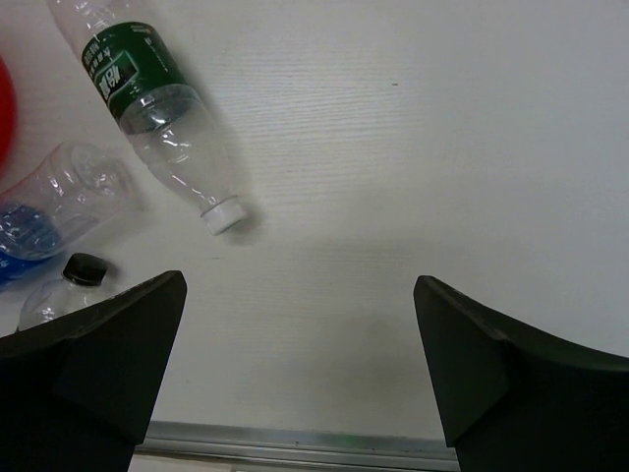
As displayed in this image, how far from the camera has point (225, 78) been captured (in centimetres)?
32.4

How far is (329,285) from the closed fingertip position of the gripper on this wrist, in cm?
18.3

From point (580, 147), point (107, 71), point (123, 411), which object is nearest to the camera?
point (123, 411)

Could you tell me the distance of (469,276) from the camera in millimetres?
317

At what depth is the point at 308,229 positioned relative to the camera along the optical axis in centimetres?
32.8

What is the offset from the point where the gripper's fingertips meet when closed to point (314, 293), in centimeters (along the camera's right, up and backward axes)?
(0.6, -2.8, -18.4)

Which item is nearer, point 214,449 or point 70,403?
point 70,403

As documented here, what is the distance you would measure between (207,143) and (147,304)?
214 mm

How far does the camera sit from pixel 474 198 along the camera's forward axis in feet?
1.019

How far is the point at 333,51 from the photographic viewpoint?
0.312 meters

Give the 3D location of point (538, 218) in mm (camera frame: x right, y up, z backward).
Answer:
(180, 19, -307)

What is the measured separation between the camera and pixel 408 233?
0.319 metres

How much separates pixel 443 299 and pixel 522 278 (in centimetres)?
23.5

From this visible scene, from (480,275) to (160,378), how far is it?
0.265 metres

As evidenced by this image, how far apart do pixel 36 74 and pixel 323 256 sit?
0.307 meters

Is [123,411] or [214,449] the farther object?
[214,449]

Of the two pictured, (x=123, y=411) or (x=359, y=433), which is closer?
(x=123, y=411)

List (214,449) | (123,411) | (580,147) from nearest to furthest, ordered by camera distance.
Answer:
(123,411) < (580,147) < (214,449)

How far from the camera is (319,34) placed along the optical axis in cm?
31.2

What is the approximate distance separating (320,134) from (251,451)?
11.63 inches

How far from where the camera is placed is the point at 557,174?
303 millimetres

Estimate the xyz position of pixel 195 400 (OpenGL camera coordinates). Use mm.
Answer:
(-111, -148, -356)

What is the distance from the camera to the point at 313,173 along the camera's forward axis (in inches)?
12.73

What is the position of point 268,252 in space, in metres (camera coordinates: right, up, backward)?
(-0.040, -0.009, -0.334)

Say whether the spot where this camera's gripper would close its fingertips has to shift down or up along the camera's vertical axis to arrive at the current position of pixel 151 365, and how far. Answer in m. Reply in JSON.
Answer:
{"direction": "down", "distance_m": 0.023}

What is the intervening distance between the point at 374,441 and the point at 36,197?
344mm

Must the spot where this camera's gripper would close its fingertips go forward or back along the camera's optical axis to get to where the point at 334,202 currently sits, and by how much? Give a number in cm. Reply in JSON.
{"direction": "forward", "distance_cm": 17.4}
